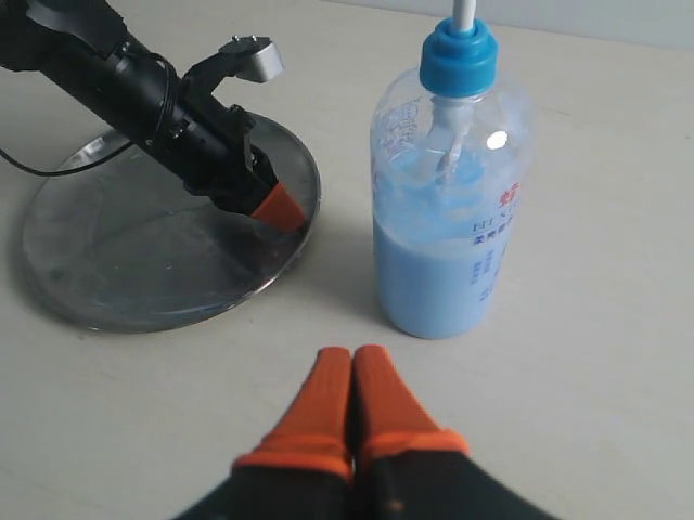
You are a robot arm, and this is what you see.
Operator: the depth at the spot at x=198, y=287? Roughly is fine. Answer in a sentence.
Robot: The distance between the lens and the spot at x=198, y=287 is 428 millimeters.
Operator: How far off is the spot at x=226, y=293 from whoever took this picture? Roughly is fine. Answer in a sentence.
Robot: The distance between the lens and the spot at x=226, y=293 is 423 millimeters.
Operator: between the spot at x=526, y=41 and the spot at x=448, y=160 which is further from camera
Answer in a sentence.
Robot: Looking at the spot at x=526, y=41 and the spot at x=448, y=160, the one further back is the spot at x=526, y=41.
